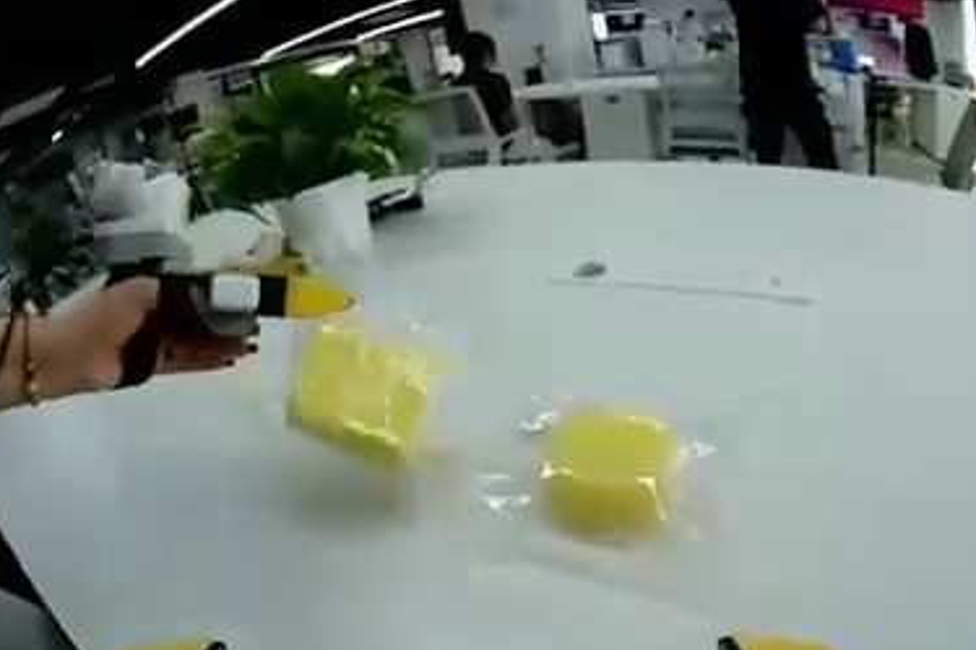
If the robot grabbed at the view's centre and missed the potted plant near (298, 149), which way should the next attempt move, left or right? Left
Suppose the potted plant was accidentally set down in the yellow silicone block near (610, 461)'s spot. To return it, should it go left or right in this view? Left
